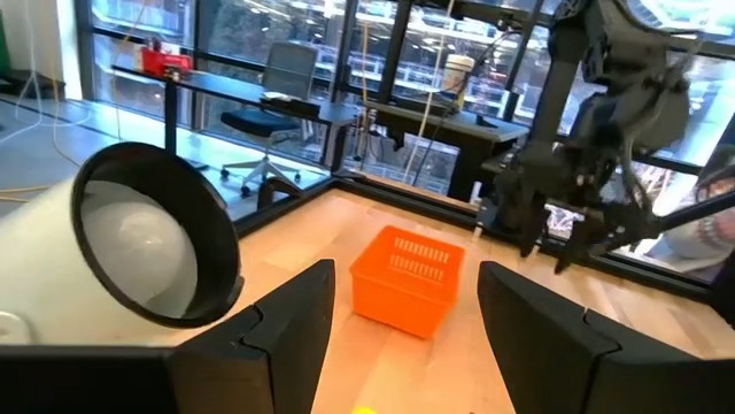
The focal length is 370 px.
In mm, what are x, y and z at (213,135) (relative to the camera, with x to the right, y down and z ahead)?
(-1562, -746, 3662)

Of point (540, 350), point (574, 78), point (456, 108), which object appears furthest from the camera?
point (456, 108)

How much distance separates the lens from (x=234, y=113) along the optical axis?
2850mm

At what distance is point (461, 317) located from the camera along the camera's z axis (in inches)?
17.91

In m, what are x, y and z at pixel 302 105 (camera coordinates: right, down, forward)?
(-0.382, -0.588, 2.076)

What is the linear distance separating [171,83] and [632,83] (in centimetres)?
244.4

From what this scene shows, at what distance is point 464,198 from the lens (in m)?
1.157

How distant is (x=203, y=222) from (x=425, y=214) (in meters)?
0.554

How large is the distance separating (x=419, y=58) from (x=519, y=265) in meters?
2.837

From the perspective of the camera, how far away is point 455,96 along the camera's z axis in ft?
4.811

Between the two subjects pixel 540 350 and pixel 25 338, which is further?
pixel 25 338

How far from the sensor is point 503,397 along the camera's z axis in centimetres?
34.9

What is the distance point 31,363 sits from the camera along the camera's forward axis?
35mm

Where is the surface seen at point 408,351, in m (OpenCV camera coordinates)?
(0.038, 0.144, 0.380)

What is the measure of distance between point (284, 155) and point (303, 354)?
143.20 inches

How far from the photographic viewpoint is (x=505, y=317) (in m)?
0.087

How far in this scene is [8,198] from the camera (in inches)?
81.32

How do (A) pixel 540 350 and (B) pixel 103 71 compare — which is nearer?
(A) pixel 540 350

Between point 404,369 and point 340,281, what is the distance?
153 millimetres

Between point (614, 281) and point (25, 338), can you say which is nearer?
point (25, 338)

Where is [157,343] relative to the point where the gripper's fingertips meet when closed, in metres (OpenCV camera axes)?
(-0.123, 0.051, 0.085)

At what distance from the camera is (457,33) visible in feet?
9.501

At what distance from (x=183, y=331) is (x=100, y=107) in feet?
15.603

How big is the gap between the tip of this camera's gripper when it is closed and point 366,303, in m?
0.307

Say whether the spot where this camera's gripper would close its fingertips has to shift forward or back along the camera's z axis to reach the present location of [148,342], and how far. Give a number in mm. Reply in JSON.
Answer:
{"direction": "forward", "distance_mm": 81}

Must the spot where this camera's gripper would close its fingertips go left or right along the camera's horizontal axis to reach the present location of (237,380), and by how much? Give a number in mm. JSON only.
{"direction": "left", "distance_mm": 28}

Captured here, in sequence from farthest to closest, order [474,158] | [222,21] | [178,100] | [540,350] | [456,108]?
[222,21], [178,100], [456,108], [474,158], [540,350]
